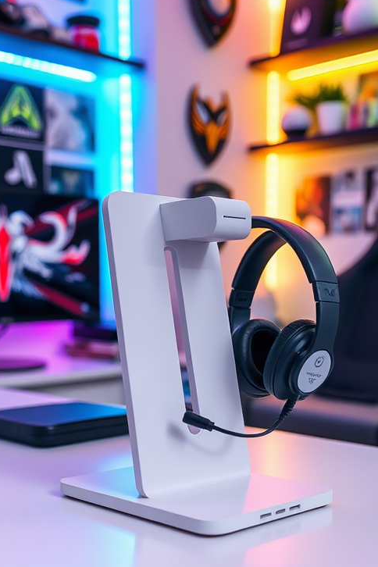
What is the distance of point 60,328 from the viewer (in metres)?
2.98

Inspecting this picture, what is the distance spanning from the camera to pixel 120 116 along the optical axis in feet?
10.5

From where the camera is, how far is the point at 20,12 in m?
2.63

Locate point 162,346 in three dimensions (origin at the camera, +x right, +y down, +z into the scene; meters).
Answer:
(-0.03, 0.06, 0.80)

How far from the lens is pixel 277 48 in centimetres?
372

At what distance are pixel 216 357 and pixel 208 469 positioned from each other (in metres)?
0.12

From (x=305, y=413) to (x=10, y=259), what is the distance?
3.40 ft

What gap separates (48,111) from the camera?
297cm

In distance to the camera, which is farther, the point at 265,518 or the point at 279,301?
the point at 279,301

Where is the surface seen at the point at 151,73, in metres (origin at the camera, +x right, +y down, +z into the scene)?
(-0.15, -0.80, 3.11)

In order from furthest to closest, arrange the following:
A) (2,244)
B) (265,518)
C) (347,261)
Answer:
(347,261)
(2,244)
(265,518)

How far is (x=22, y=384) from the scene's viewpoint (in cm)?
208

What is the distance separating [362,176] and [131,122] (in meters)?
1.01

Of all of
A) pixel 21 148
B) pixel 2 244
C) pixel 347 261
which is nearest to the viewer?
pixel 2 244

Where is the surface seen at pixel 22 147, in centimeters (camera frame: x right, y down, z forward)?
(-60, -48, 288)

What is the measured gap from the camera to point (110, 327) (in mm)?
2623

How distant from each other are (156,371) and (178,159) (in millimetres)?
2491

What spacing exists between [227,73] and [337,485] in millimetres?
2798

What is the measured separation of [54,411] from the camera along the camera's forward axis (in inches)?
47.4

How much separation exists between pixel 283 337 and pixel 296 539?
196mm

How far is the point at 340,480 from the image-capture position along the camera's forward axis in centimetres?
92

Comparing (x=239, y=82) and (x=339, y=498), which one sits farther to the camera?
(x=239, y=82)

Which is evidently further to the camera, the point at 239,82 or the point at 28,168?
the point at 239,82
